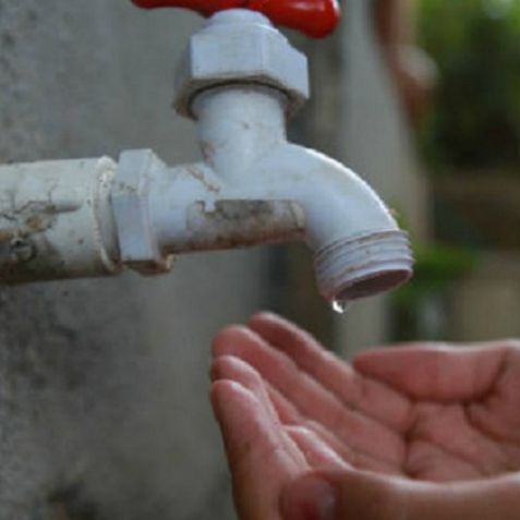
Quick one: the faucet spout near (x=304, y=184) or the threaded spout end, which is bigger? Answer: faucet spout
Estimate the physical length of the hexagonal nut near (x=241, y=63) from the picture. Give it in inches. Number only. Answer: 1.3
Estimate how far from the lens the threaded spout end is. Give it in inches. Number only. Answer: 13.0
